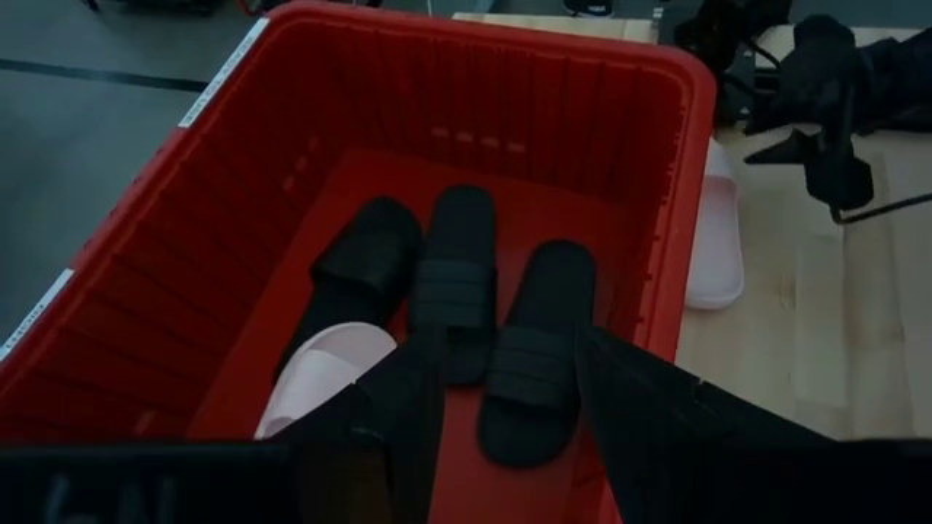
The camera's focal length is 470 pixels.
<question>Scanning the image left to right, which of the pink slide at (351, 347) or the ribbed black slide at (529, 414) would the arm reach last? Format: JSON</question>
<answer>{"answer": "the ribbed black slide"}</answer>
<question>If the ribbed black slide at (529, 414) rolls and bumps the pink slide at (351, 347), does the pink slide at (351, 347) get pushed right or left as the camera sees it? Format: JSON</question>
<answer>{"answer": "left"}</answer>
